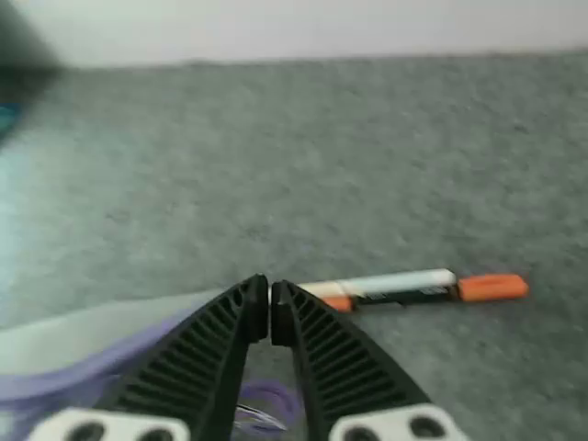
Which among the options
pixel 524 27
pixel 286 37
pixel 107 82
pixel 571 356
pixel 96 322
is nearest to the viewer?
pixel 571 356

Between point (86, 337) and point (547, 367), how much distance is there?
312mm

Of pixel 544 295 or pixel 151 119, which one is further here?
pixel 151 119

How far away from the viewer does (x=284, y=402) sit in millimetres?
267

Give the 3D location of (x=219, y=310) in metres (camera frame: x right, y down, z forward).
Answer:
(-0.023, 0.024, 0.114)

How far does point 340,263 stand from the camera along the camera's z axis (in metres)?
0.316

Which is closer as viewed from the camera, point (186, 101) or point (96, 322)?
point (96, 322)

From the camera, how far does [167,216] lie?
0.375m

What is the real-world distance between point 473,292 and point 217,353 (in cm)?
22.1

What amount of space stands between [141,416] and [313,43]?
425 mm

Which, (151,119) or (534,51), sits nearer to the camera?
(534,51)

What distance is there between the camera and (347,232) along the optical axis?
32.8 cm

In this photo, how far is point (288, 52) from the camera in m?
0.453

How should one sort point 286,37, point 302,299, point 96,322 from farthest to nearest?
point 286,37, point 96,322, point 302,299

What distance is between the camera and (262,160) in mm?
387

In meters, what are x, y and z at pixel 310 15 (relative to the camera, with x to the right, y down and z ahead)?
(0.007, -0.202, 0.408)

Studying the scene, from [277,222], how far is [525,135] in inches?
8.50

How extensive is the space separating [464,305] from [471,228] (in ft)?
0.200

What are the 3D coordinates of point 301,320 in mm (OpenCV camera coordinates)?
(0, 27, 112)

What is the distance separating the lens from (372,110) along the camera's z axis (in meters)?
0.391

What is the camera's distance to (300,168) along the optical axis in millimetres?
372

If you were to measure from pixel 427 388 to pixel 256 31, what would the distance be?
37.4cm

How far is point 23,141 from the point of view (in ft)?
1.580
